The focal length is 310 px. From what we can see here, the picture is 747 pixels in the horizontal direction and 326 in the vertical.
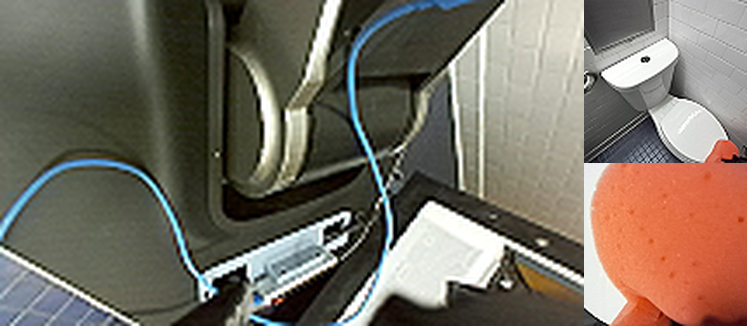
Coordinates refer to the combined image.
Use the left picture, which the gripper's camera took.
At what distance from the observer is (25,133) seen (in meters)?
0.19

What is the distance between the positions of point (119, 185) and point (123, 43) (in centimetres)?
10.0

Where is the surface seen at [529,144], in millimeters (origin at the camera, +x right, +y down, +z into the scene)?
(949, -110, 1212)

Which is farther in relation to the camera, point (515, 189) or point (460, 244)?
point (515, 189)

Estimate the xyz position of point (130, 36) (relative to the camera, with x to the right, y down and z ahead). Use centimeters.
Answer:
(-10.5, -9.1, 20.7)

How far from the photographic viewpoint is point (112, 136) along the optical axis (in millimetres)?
218

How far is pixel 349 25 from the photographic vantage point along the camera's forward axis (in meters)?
0.16

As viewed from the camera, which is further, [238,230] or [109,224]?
[238,230]

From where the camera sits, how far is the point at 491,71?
3.432 ft

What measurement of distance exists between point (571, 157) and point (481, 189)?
64.0cm

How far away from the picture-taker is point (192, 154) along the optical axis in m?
0.24

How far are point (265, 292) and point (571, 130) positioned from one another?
4.018 feet

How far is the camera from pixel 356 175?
0.37 metres

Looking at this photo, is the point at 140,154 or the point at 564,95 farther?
the point at 564,95

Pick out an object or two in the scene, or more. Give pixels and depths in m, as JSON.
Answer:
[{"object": "silvery bracket", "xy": [294, 112], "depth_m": 0.196}]

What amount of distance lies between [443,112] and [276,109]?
130.6 cm

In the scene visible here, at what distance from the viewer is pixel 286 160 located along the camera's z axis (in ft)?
0.68

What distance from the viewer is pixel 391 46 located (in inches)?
7.42
